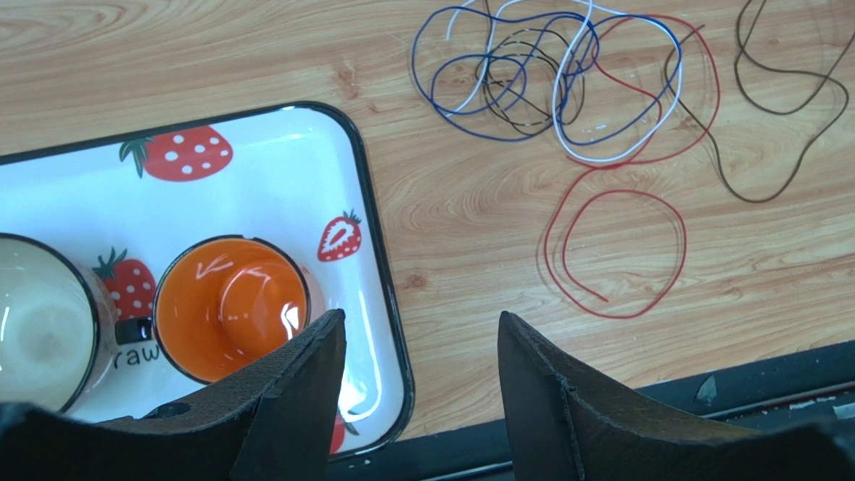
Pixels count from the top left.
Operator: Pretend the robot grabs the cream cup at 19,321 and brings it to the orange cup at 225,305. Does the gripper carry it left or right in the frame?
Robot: right
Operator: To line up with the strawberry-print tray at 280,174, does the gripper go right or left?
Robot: left
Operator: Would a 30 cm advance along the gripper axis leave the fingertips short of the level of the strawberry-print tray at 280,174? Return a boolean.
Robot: false
